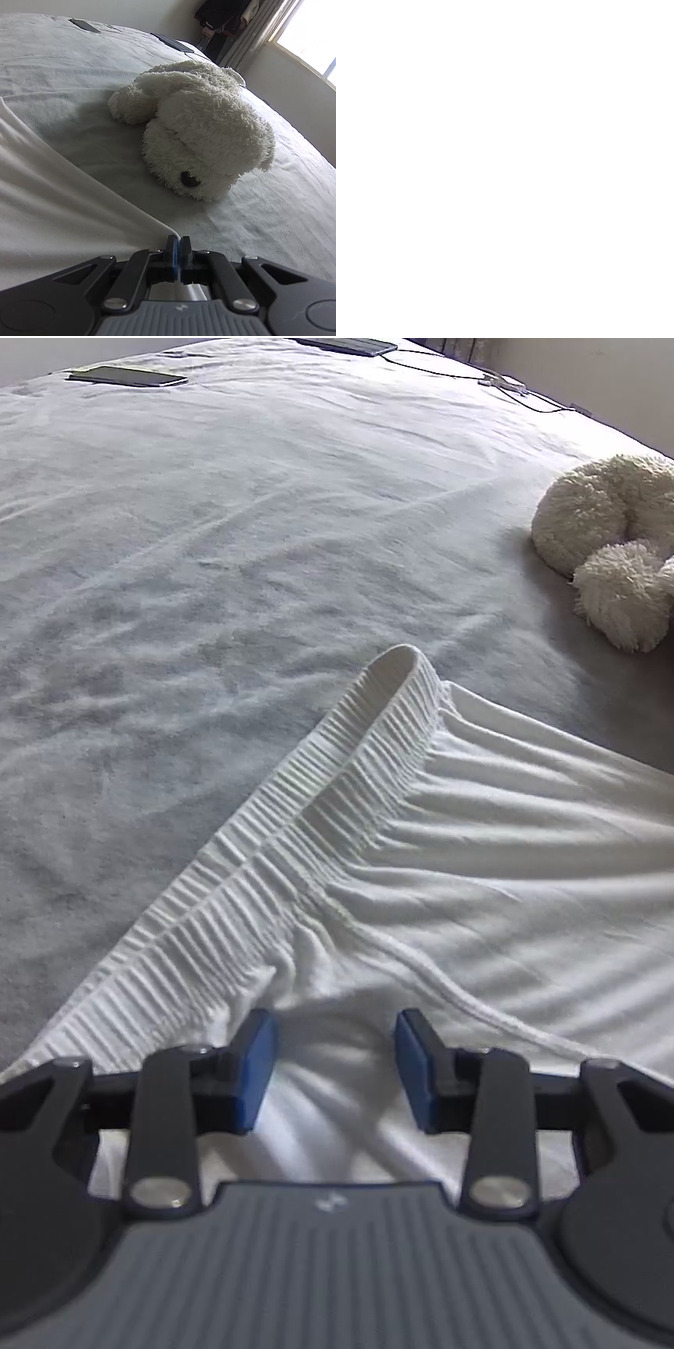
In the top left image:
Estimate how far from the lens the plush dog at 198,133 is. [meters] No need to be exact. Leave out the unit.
0.19
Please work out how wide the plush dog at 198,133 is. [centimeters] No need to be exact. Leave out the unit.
12
